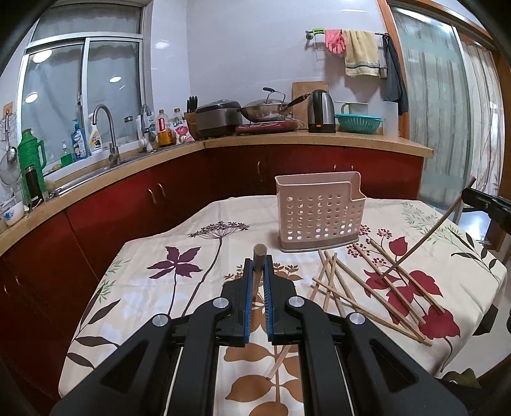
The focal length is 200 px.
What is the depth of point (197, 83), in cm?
142.3
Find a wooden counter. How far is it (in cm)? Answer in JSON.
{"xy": [287, 138], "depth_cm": 80.6}
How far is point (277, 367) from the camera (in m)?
0.189
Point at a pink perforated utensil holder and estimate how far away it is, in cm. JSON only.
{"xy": [319, 211], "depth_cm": 36.1}
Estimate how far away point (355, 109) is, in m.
0.907
